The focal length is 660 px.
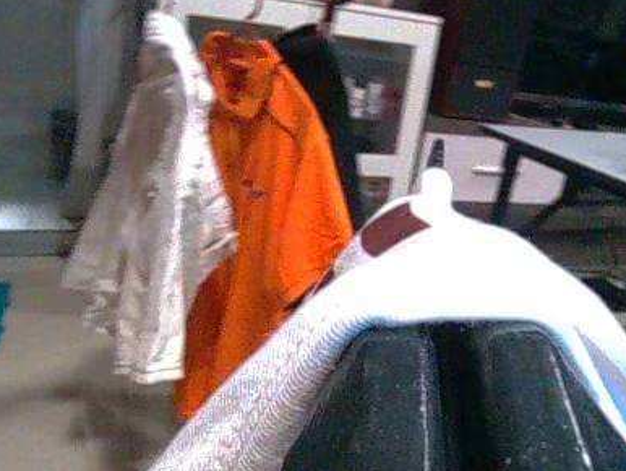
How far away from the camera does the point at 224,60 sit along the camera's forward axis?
958mm

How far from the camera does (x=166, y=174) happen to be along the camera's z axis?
86.4 centimetres

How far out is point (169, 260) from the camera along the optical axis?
0.844 meters

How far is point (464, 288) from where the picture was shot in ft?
0.271

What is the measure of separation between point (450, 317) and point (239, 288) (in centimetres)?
88.8

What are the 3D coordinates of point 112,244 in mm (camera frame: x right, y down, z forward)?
(-262, 12, 899)

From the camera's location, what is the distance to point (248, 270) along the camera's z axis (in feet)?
3.114

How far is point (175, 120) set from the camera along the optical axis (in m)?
0.847

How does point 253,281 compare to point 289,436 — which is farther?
point 253,281

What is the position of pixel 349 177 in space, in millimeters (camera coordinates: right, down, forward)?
(54, -82, 929)

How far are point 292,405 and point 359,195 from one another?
86.3 cm

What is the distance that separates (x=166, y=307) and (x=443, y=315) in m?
0.776

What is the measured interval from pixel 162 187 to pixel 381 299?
810 millimetres

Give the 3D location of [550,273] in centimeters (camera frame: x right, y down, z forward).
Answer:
(3.5, 0.6, 9.3)

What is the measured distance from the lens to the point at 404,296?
0.265 feet

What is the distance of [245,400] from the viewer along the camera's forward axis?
87 millimetres

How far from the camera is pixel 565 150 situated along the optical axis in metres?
1.092

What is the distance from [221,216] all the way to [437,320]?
81.0 centimetres

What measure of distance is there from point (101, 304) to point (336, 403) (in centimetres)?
89.1
